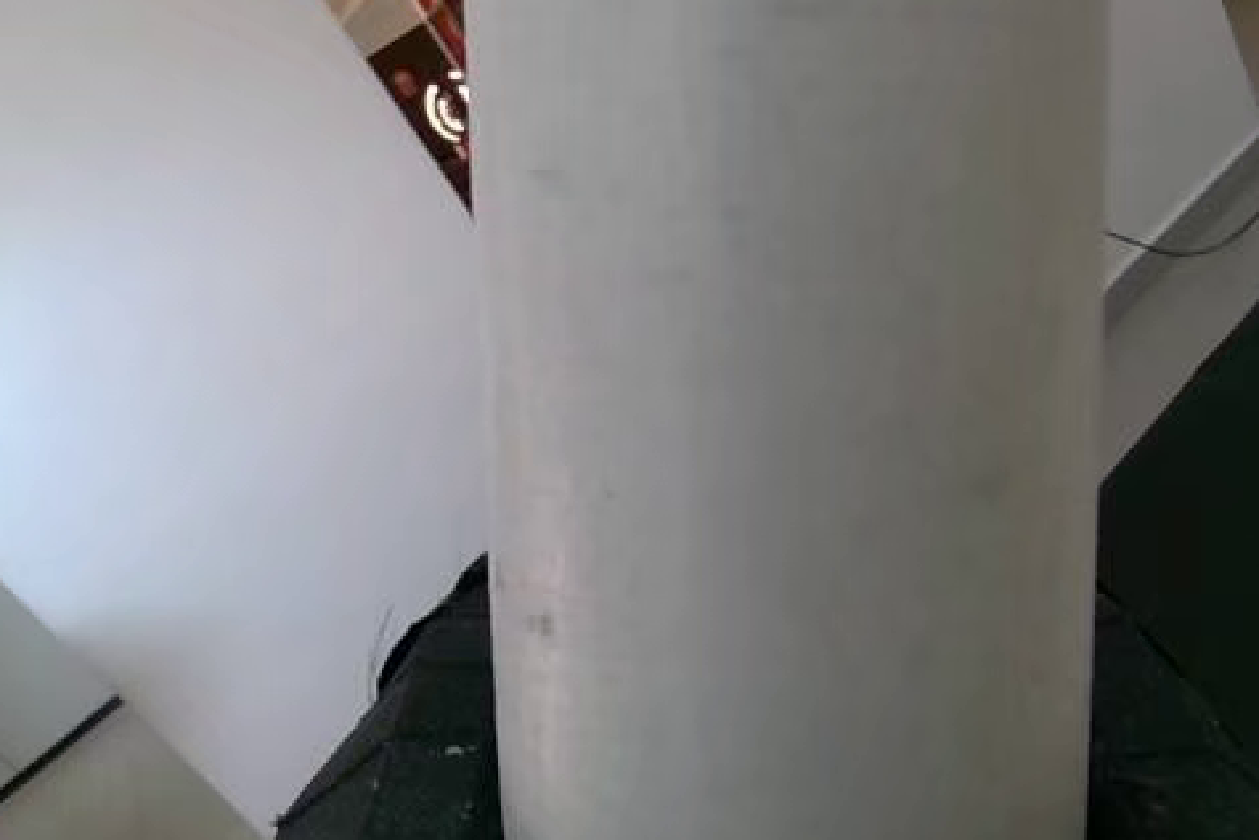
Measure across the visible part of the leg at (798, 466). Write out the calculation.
Physical size: about 3.4 cm
Opposite edges: (489, 466), (1095, 466)
Size in pixels = 1095 - 489 = 606 px
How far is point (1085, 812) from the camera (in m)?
0.06
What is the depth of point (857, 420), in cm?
5.3
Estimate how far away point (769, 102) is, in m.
0.05
